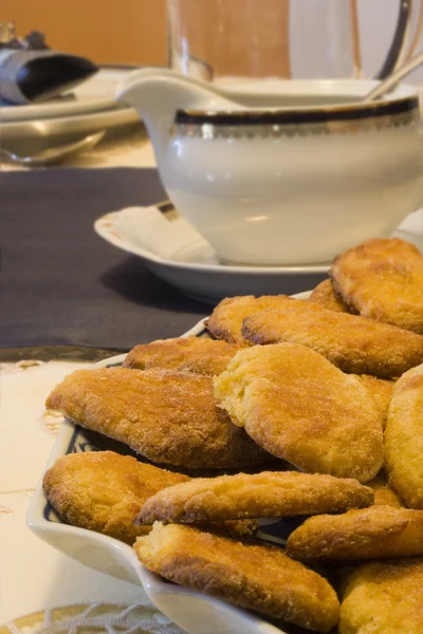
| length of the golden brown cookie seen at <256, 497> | 7.1 cm. |
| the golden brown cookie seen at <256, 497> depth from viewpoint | 41.2 cm. |
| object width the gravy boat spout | 5.0 cm. |
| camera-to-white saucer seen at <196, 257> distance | 72.4 cm. |
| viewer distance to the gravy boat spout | 69.9 cm. |
